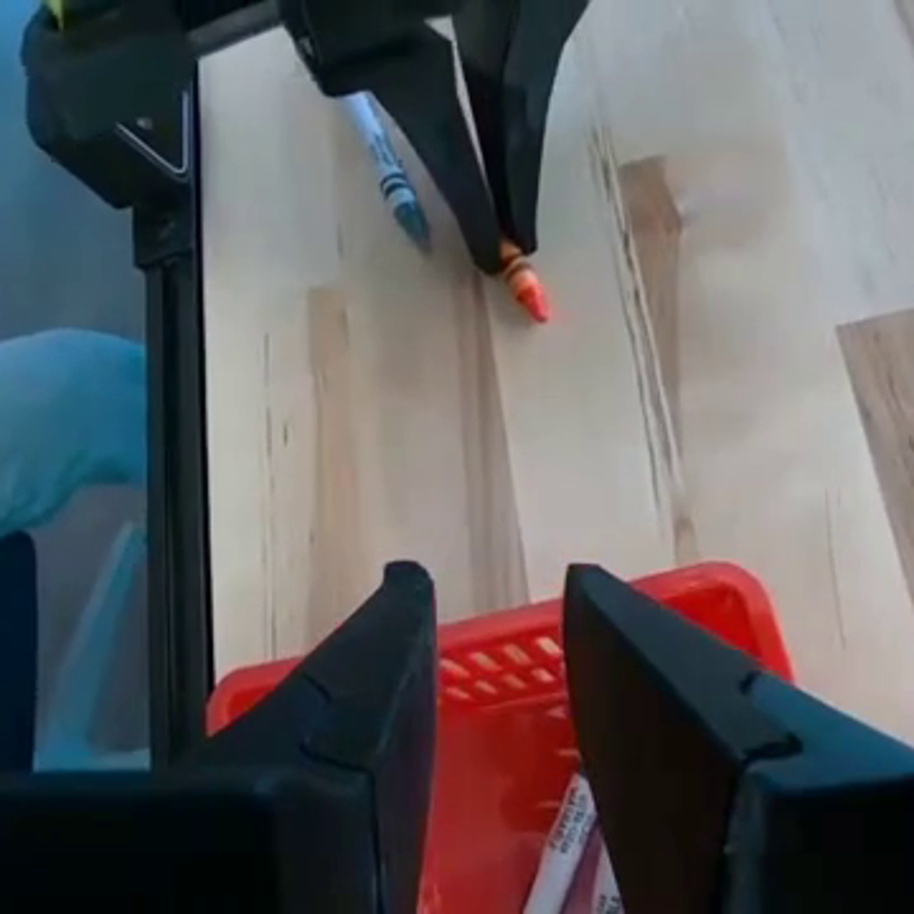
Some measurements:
Distance of the reddish-orange crayon near (x=521, y=278) from the gripper fingertips?
(A) 0.145 m
(B) 0.095 m
-> (A) 0.145 m
